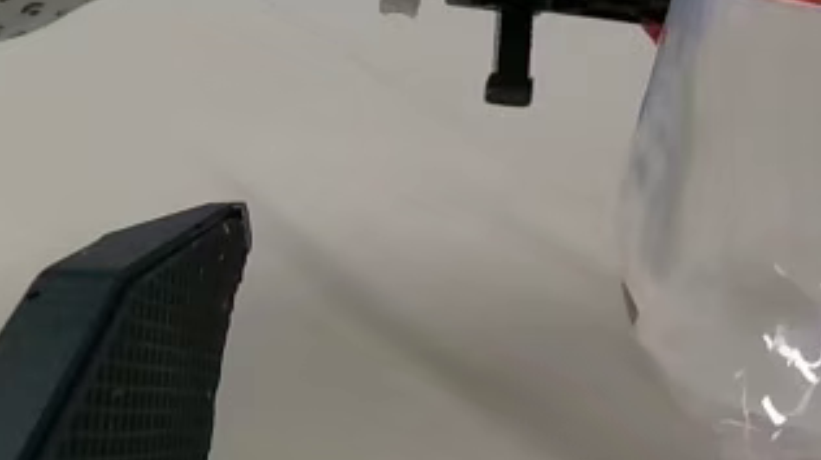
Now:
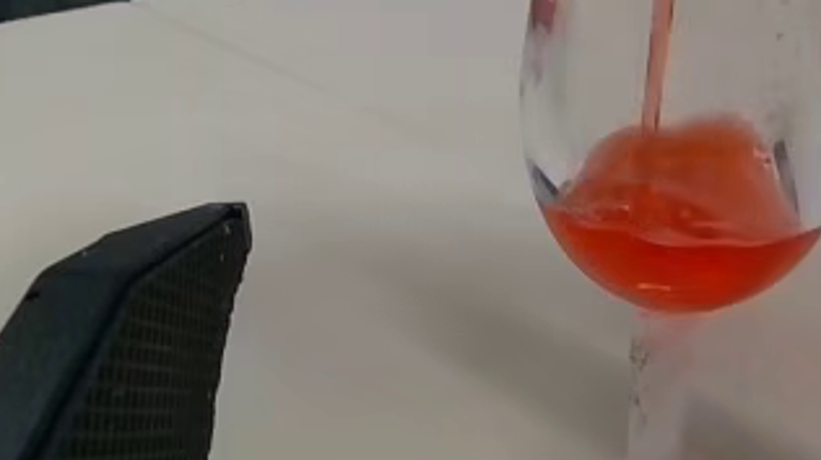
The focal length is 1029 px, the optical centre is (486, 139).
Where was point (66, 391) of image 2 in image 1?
on the gripper
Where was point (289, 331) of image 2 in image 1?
[351, 368]
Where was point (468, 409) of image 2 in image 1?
out of view
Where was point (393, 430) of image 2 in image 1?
out of view
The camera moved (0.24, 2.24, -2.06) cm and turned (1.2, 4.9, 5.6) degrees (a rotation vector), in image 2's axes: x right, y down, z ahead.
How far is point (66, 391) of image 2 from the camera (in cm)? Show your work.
Same point in image 1: it moves with the camera, so can't triangulate
Estimated depth ≈ 6.5 cm
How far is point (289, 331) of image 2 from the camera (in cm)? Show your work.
Same point in image 1: (351, 368)
Lens distortion: small
Without the rotation = (351, 368) rotated by (-1.2, -4.9, -5.6) degrees = (284, 411)
Shift in y = 411 - 331 = 80 px
Pixels from centre = 411 - 139 = 272 px
Depth = (focal length * move down - pixels from centre * move ahead) / shift = (1029 * 2.24 - 272 * (-2.06)) / 80 = (2304.96 - (-560.32)) / 80 = 2865.28 / 80 = 35.8 cm
